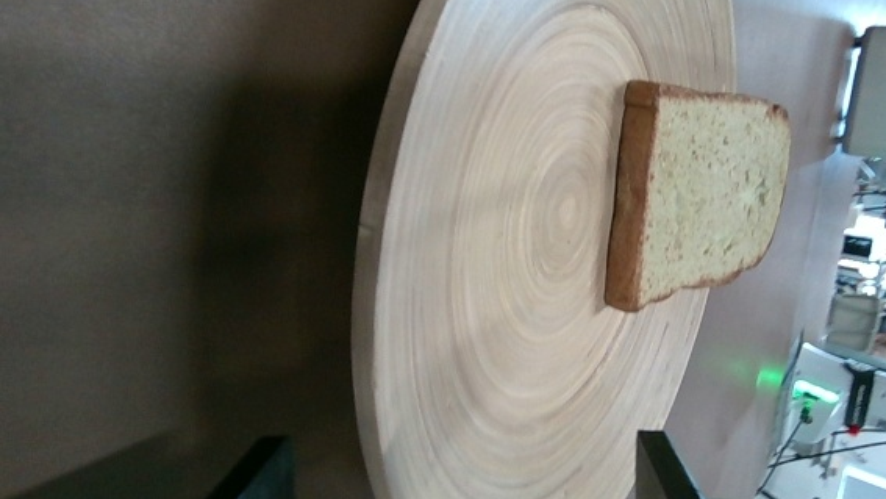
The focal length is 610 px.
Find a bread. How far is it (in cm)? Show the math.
Position in the image: (703, 157)
Opposite edges: (688, 286), (710, 93)
Size in the image = sqrt((710 - 688)^2 + (286 - 93)^2) = 194 px
Actual size: about 10.5 cm
Depth = focal length * actual size / size in the image = 610 * 10.5 / 194 = 33.0 cm
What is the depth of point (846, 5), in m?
0.965
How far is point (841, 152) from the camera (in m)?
1.280
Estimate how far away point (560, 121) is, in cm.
25.3
